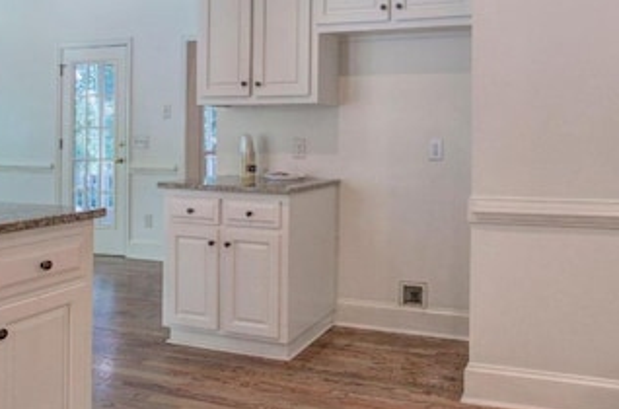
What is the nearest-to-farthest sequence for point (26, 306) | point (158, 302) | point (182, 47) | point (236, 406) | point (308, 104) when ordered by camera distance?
point (26, 306), point (236, 406), point (308, 104), point (158, 302), point (182, 47)

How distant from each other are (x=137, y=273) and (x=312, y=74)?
276cm

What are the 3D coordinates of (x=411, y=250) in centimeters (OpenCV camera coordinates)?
(64, 27, 345)

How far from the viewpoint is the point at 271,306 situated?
10.3 feet

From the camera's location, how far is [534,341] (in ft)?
7.84

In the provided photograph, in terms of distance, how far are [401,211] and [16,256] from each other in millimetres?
2128

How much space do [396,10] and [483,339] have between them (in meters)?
1.79

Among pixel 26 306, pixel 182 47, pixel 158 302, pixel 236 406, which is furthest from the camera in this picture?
pixel 182 47

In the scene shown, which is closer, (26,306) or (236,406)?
(26,306)

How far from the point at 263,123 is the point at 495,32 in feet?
6.13

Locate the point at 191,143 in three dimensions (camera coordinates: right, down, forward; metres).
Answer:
(-1.06, -0.60, 5.57)

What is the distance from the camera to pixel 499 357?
8.11ft

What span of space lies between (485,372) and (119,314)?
102 inches

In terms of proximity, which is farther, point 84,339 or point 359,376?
point 359,376

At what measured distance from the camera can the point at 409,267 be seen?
11.4ft

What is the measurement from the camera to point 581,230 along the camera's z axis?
88.2 inches

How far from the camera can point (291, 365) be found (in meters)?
3.12

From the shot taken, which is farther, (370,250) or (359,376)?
(370,250)

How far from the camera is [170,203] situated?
3.37 meters

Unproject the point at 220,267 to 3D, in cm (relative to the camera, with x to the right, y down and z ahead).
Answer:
(-45, 33, 328)

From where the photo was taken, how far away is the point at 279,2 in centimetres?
334

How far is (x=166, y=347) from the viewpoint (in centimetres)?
346

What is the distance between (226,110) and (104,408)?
6.40 ft
